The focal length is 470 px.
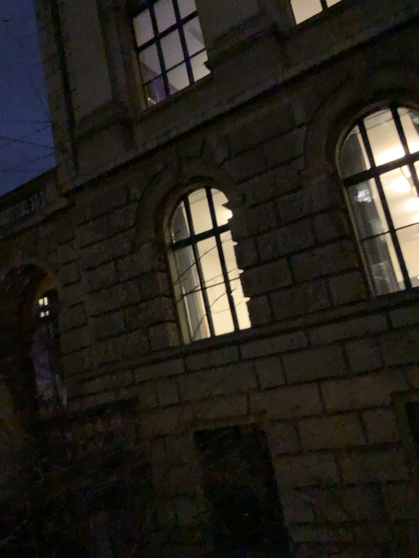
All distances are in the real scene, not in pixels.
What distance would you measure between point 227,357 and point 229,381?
0.64ft

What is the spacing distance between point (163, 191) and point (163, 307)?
328 millimetres

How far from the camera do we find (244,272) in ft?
3.76

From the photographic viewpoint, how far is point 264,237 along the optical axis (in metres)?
1.07

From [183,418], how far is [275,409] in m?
0.34

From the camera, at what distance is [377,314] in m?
0.73

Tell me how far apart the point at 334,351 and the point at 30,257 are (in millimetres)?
956

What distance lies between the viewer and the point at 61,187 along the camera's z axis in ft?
4.15

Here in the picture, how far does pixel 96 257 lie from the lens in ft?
4.44

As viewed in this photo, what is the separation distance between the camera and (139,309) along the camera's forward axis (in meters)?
1.23

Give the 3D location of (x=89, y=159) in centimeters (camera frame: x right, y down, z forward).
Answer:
(-30, -28, 116)

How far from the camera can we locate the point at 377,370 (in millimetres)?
902

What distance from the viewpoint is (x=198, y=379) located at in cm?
166

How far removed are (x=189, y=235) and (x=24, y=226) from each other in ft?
1.60

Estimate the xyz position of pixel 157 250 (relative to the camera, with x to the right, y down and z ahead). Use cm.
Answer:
(-12, -5, 112)

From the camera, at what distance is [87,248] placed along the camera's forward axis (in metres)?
1.34

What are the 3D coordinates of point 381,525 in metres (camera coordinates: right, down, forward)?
(0.62, 0.91, 1.68)
